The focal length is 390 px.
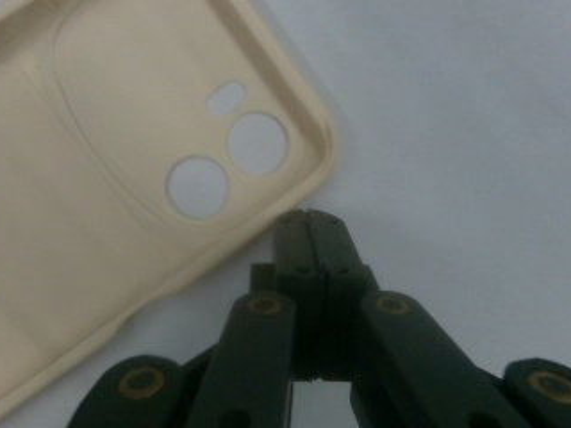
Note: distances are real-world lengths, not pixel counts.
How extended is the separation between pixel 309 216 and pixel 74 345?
8.0 centimetres

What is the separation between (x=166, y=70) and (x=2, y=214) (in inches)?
2.47

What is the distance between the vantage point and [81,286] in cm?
11.1

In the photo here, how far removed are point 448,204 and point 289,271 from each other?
0.071 meters

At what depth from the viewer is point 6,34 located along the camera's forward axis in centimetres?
10.4

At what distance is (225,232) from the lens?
114 mm

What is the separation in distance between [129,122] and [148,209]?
0.026m

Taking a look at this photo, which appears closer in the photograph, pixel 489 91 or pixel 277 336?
pixel 277 336

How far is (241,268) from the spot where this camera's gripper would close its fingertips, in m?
0.020

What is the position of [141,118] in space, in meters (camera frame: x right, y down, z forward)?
(-0.041, -0.028, 0.110)

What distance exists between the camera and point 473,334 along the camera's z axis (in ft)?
0.415

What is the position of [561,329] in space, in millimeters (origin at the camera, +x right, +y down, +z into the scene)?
(89, 37, 129)

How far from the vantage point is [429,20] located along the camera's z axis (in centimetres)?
11.6

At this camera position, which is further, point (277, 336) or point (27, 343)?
point (27, 343)

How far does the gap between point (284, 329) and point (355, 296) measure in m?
0.018

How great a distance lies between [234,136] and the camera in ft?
0.371

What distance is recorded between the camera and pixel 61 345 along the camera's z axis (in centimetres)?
11.2

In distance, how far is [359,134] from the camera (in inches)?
4.61

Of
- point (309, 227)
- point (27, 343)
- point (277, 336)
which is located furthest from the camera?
point (27, 343)

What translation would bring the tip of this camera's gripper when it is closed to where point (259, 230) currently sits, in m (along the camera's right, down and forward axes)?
(-0.012, -0.002, 0.002)

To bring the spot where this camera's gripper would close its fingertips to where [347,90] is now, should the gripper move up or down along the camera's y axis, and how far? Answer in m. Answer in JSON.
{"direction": "up", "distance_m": 0.043}

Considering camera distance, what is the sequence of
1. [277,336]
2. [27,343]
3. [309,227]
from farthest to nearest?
1. [27,343]
2. [309,227]
3. [277,336]

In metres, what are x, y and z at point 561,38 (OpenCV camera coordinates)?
(0.083, -0.053, 0.120)

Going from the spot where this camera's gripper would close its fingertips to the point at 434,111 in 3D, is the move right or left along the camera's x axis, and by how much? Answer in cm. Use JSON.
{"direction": "right", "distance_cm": 4.1}

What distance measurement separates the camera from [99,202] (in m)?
0.110

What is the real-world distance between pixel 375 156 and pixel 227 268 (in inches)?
2.20

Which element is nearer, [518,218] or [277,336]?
[277,336]
